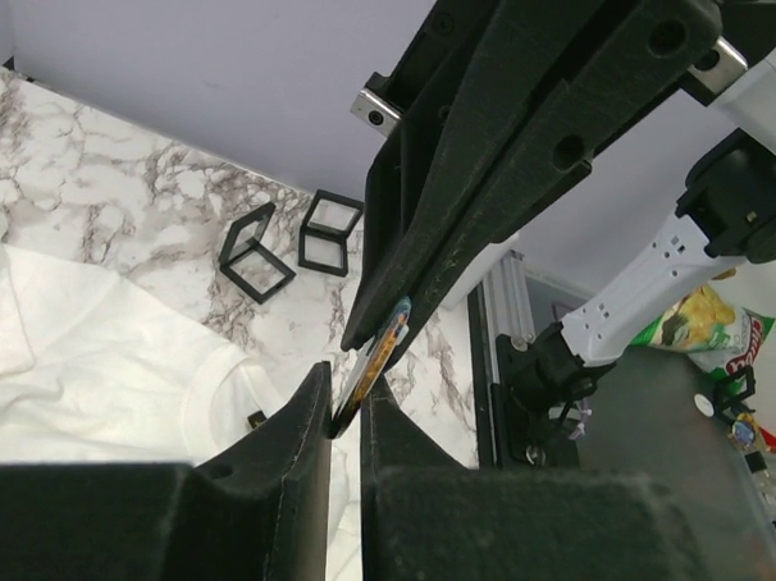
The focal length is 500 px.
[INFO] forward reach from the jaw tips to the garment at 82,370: 17.6 cm
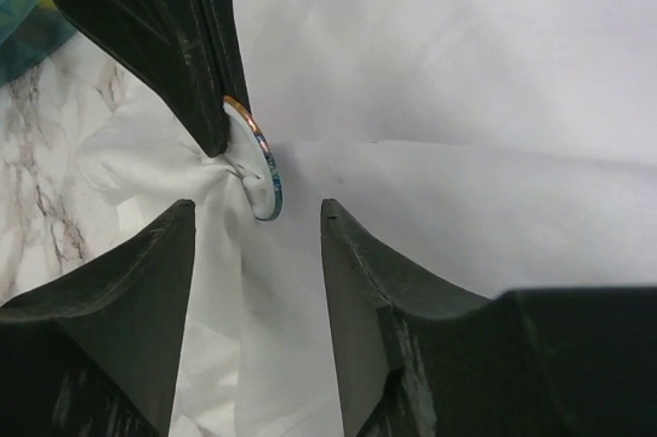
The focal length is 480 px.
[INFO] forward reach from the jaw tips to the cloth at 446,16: 16.1 cm
